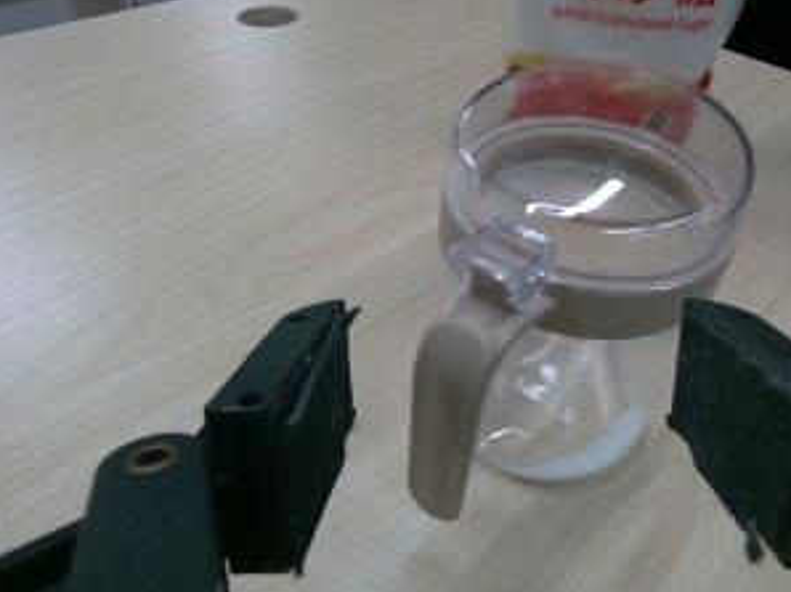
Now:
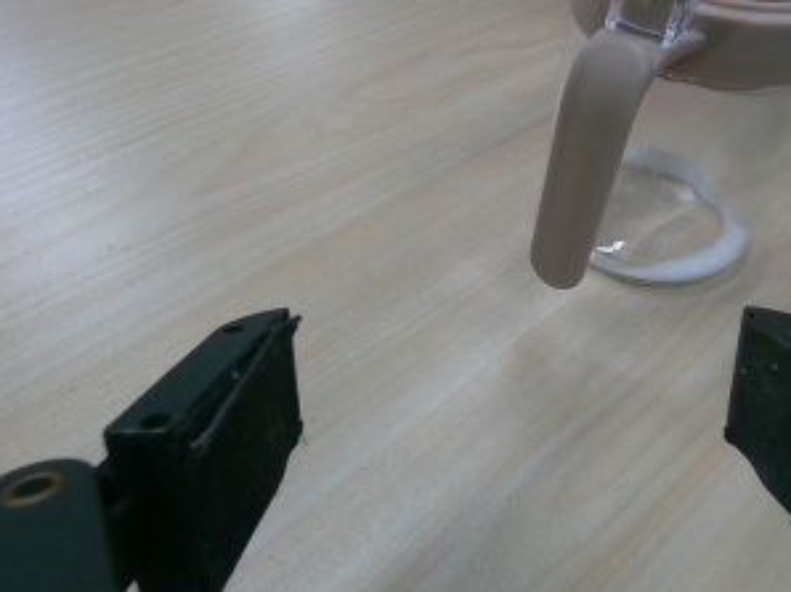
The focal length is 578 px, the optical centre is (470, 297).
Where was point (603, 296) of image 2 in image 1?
[496, 497]
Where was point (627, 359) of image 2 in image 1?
[516, 579]
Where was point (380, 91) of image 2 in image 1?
[284, 245]
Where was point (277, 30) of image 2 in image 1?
[183, 172]
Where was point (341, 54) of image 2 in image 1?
[247, 200]
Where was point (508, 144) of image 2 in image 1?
[410, 308]
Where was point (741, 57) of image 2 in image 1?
[596, 319]
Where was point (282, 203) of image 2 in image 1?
[164, 393]
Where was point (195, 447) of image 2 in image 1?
on the gripper
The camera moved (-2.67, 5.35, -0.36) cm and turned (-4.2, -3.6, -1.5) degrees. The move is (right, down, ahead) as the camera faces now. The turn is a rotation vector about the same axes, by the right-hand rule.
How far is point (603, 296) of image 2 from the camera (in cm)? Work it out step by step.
In image 1: (496, 497)
Lens distortion: small
With the camera's turn undone = (496, 497) rotated by (4.2, 3.6, 1.5) degrees = (527, 452)
Disparity in y = 452 - 296 = 156 px
Pixels from centre = 452 - 297 = 155 px
Depth = (focal length · move down - pixels from centre · move ahead) / disparity = (578 · 5.35 - 155 · (-0.36)) / 156 = (3092.3 - (-55.8)) / 156 = 3148.1 / 156 = 20.2 cm
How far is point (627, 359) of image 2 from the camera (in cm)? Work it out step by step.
In image 1: (516, 579)
Lens distortion: small
With the camera's turn undone = (516, 579) rotated by (4.2, 3.6, 1.5) degrees = (544, 531)
Disparity in y = 531 - 359 = 172 px
Pixels from centre = 531 - 297 = 234 px
Depth = (focal length · move down - pixels from centre · move ahead) / disparity = (578 · 5.35 - 234 · (-0.36)) / 172 = (3092.3 - (-84.24)) / 172 = 3176.54 / 172 = 18.5 cm
